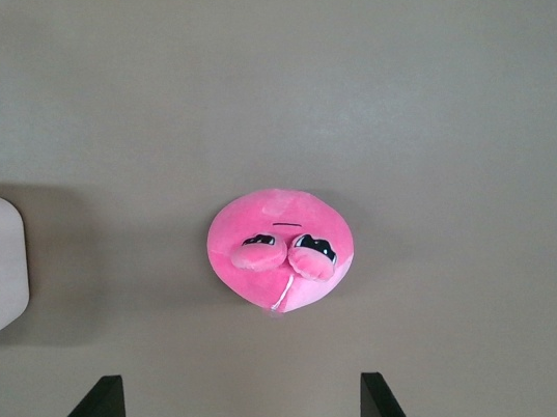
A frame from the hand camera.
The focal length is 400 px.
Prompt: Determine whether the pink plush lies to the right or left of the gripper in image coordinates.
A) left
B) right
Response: B)

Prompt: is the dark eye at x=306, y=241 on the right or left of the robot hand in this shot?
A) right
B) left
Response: A)

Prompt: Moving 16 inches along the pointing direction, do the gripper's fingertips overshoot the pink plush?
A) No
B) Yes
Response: B)

